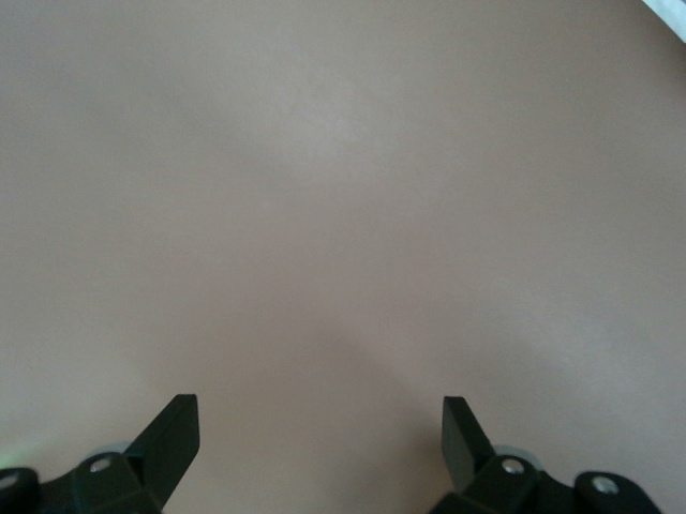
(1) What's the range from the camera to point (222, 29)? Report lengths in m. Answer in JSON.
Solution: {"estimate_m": 0.480}
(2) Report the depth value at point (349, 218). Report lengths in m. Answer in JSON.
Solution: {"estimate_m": 0.480}
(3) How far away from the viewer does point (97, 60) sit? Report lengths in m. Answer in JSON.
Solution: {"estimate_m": 0.505}
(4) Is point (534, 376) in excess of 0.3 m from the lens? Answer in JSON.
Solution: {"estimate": true}
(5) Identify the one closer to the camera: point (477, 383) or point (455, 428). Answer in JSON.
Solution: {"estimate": "point (455, 428)"}
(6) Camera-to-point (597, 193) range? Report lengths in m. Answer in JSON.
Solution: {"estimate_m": 0.441}
